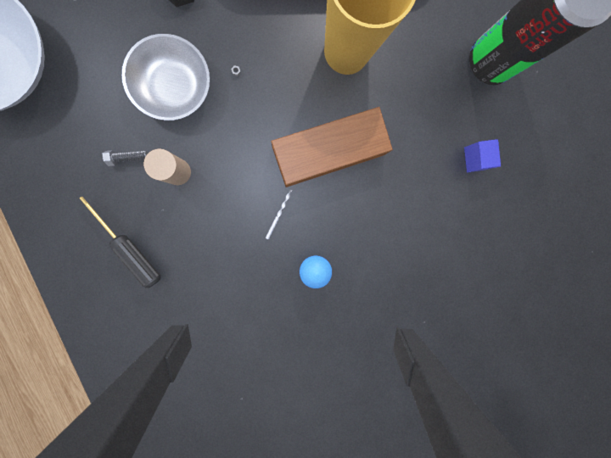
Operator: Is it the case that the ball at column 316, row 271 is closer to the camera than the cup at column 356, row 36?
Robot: no
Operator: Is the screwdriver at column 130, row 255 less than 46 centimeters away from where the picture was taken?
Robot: yes
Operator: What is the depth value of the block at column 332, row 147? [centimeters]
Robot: 32.8 centimeters
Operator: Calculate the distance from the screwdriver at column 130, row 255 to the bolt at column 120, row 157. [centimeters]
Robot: 11.6 centimeters
